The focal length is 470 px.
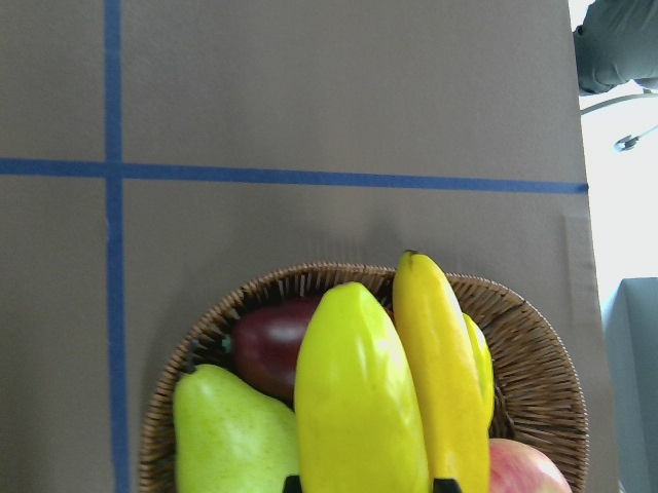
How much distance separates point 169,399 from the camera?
0.269 meters

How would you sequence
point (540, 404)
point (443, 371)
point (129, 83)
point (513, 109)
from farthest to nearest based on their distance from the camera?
point (513, 109), point (540, 404), point (129, 83), point (443, 371)

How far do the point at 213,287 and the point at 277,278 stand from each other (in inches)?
2.18

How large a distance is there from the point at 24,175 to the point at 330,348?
242 millimetres

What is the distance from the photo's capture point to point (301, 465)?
0.538ft

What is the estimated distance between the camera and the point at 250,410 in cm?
26.0

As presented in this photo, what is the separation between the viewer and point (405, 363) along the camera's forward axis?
6.87 inches

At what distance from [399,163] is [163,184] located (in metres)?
0.178

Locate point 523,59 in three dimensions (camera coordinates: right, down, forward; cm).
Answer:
(17.5, -16.8, 42.7)

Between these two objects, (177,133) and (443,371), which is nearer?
(443,371)

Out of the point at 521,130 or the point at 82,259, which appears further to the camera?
the point at 521,130

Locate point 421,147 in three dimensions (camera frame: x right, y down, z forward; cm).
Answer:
(7.4, -7.9, 38.4)

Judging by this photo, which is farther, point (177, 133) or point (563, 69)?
point (563, 69)

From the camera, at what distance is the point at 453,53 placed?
1.321 ft

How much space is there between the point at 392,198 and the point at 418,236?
3.7cm

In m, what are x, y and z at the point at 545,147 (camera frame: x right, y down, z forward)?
(0.194, -0.088, 0.426)

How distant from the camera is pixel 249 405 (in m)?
0.262

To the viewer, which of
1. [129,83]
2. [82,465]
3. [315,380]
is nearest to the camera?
[315,380]

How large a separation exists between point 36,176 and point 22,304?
0.260 feet

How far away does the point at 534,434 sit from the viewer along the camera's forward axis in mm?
371

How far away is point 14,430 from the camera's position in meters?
0.278

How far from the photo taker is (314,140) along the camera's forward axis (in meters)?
0.355
